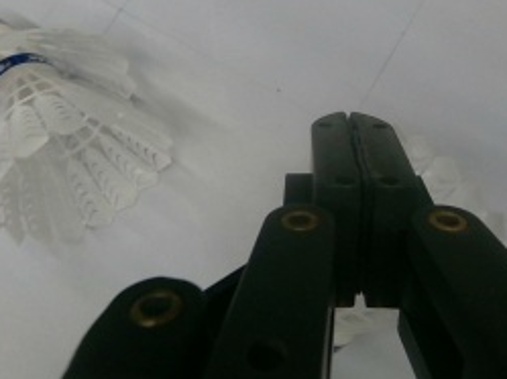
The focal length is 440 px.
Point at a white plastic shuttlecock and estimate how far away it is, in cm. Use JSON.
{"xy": [70, 147], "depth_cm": 19.2}
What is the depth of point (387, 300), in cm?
8.2
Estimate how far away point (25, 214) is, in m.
0.186
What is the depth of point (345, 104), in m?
0.190
